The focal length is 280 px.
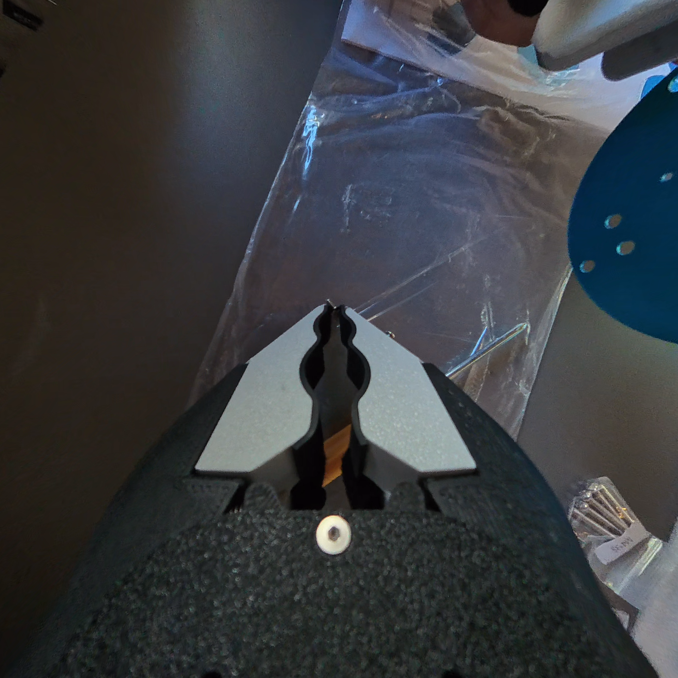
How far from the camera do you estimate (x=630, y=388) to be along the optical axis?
0.168 m

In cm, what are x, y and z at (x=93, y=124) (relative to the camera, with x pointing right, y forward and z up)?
(-12.6, 14.6, 11.0)

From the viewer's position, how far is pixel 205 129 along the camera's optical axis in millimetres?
151

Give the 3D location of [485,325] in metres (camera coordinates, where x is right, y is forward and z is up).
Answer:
(0.083, 0.162, 0.008)

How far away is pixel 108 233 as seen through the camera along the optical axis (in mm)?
144

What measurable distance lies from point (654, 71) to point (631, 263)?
0.199 metres

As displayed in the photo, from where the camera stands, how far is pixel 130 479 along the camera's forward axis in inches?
2.45

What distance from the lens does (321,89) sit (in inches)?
6.24

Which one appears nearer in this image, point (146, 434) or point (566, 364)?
point (146, 434)

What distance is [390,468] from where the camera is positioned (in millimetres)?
67

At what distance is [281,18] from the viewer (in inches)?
6.21

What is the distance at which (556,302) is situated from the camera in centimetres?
16.6

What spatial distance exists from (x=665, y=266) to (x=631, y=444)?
0.455 feet

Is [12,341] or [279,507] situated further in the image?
[12,341]

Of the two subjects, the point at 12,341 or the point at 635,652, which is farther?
the point at 12,341

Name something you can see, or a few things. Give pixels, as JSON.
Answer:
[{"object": "clear plastic bag", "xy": [403, 220]}]

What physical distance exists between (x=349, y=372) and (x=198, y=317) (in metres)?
0.087

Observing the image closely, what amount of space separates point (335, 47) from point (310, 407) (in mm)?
200
